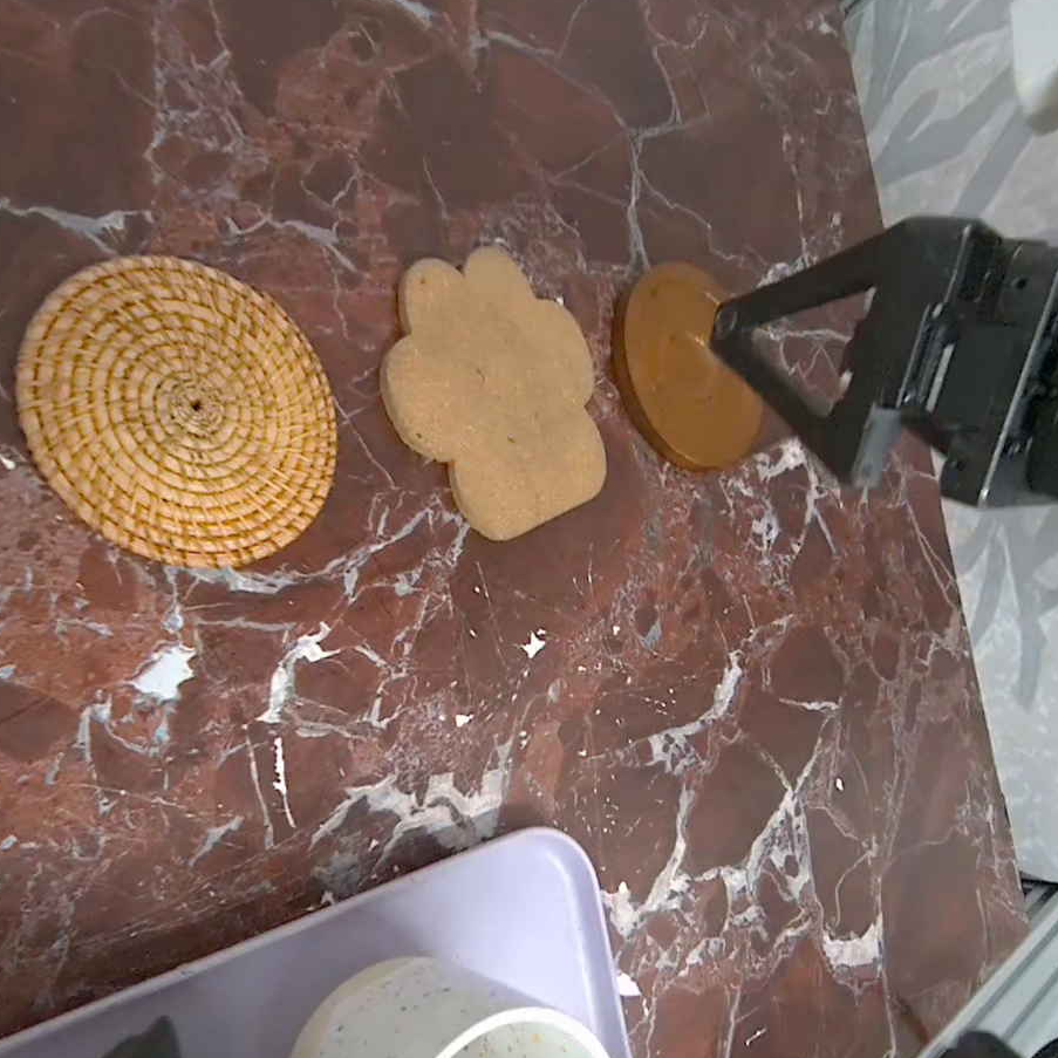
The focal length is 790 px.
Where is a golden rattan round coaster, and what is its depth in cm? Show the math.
Location: (177, 413)
Opposite edges: (113, 540), (242, 283)
Apparent span = √((242 − 113)² + (540 − 283)²) = 288 px
Actual span ≈ 10.5 cm
Depth = focal length × actual span ÷ apparent span = 790 × 10.5 ÷ 288 = 28.8 cm
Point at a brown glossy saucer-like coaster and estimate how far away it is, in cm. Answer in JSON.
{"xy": [693, 408], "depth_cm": 44.1}
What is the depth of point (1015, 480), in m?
0.24
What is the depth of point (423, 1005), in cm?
24.5
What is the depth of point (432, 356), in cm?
34.8
